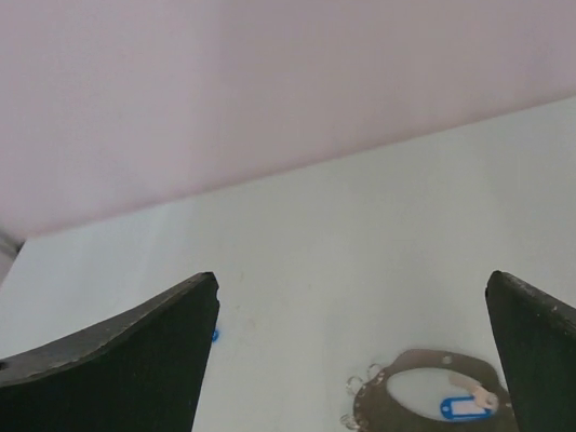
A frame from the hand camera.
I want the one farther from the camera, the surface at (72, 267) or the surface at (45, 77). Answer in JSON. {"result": "surface at (72, 267)"}
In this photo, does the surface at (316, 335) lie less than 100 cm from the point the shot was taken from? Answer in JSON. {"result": true}
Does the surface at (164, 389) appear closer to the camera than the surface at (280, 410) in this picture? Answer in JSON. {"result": true}
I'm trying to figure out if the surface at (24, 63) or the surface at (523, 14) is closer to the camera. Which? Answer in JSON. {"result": "surface at (523, 14)"}
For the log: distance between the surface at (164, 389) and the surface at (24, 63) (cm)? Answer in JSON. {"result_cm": 71.1}
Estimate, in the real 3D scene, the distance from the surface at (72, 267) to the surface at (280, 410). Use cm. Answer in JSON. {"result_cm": 52.4}
